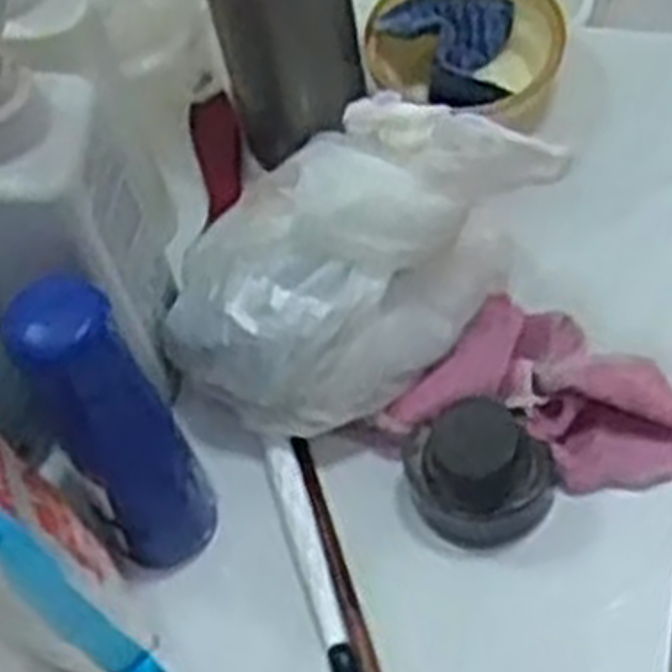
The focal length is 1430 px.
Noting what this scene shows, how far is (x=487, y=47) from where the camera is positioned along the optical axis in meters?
0.762

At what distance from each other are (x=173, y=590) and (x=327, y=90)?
9.53 inches

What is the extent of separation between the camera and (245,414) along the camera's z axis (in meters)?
0.630

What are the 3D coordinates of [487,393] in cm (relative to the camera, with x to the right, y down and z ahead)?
(6.6, 2.5, 62.8)

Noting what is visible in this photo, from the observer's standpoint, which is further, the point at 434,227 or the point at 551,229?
the point at 551,229

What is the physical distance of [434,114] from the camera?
0.586 meters

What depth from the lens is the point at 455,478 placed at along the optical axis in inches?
22.73

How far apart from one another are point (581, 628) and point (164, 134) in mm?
314

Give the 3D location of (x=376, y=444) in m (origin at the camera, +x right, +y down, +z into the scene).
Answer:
(0.018, 0.048, 0.641)

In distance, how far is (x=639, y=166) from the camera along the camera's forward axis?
2.301 feet

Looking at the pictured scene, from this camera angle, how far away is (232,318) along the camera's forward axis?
1.979 ft

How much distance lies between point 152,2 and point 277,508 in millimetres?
246

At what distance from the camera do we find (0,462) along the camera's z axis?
556 mm

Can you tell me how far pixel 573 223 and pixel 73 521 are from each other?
0.270 meters

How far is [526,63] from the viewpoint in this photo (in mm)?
756

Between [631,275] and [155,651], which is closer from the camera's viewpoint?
[155,651]

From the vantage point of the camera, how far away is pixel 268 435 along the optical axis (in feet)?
2.099

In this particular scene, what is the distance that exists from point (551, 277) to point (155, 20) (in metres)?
0.230

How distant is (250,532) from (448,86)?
238 mm

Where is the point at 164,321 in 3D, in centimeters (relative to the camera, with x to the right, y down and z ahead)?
(-7.4, -0.7, 63.3)
